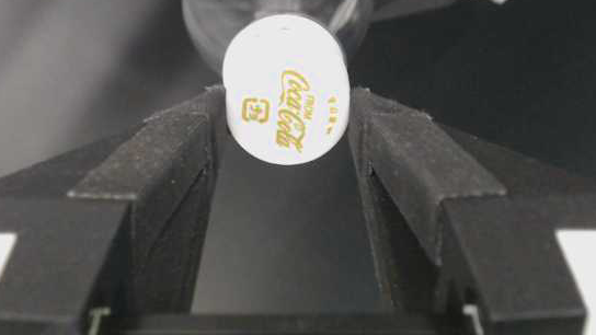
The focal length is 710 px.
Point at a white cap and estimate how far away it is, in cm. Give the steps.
Position in the image: (284, 69)
Edges: (279, 14), (294, 164)
Size in pixels = √((294 − 279)² + (164 − 14)²) = 151 px
True size ≈ 3.6 cm
Distance from the camera = focal length × true size / size in pixels = 710 × 3.6 / 151 = 16.9 cm
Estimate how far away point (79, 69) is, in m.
0.373
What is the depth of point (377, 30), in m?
0.370
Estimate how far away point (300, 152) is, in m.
0.164
